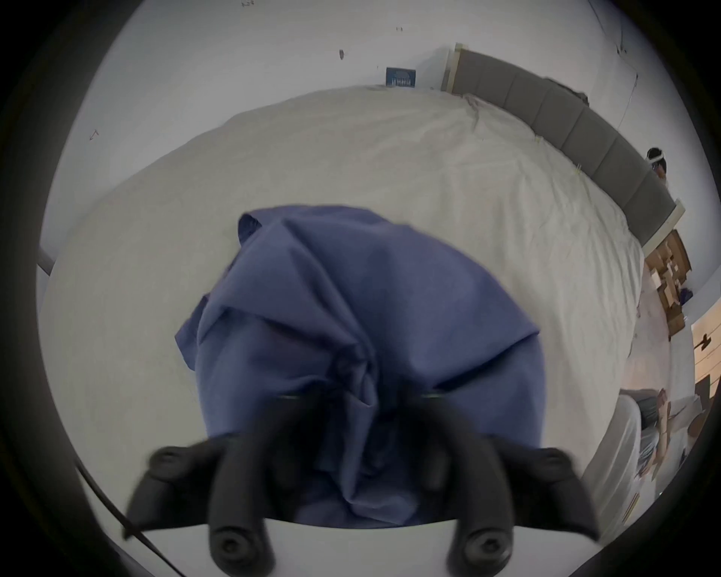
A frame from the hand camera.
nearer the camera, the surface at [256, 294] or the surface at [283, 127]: The surface at [256, 294]
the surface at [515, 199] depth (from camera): 30 centimeters
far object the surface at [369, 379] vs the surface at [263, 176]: The surface at [263, 176]
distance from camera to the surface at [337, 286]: 14 centimeters
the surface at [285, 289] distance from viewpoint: 12 centimeters
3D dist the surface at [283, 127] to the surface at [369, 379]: 53 centimeters
